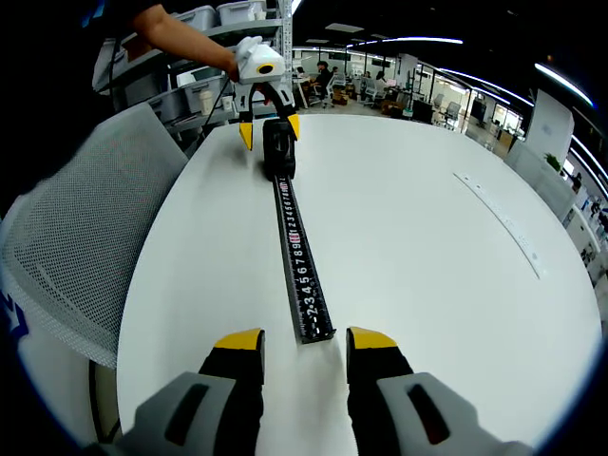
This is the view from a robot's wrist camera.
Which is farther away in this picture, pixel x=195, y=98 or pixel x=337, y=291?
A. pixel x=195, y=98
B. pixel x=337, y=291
A
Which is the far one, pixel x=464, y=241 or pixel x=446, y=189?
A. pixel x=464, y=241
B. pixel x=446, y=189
B
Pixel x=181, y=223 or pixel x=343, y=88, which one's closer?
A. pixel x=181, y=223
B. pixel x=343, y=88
A
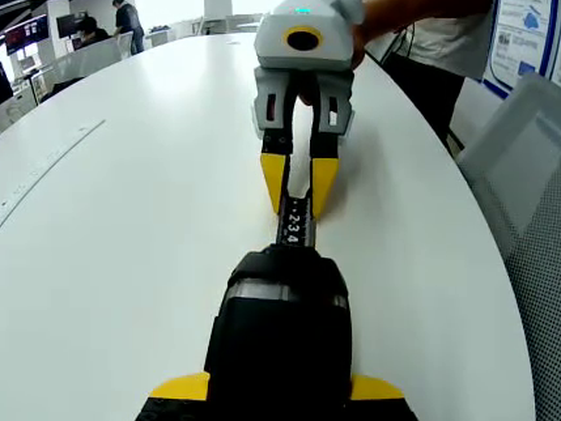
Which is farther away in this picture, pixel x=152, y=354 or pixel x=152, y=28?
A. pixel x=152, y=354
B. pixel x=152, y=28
B
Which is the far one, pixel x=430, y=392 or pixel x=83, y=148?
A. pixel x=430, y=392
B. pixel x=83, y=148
B
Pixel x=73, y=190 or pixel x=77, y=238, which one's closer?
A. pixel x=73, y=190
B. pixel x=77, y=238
B
